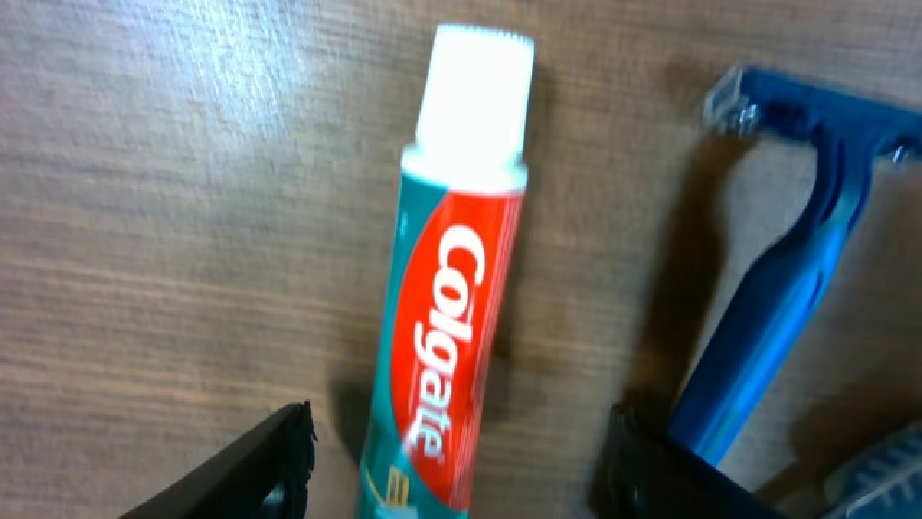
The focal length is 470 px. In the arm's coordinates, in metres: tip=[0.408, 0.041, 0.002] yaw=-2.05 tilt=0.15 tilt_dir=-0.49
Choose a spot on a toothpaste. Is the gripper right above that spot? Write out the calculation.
Toothpaste: at (454, 312)
Where the gripper would land: (458, 425)
Offset right in the image: about -0.001 m
Offset up in the image: about 0.029 m
Image right, in the arm's axes = (cos(yaw), sin(yaw)) = (cos(-2.05), sin(-2.05)) = (-0.461, -0.887)
Image up, in the arm's axes = (-sin(yaw), cos(yaw)) = (0.887, -0.461)
Move = offset right * image right + offset up * image up = -0.001 * (-0.461, -0.887) + 0.029 * (0.887, -0.461) = (0.026, -0.012) m
Goal = tip + move = (0.408, 0.041) + (0.026, -0.012) = (0.434, 0.029) m
Length of the move = sqrt(0.026^2 + (-0.012)^2) = 0.029 m
Lined up (within 0.02 m)? 0.029 >= 0.02, so no
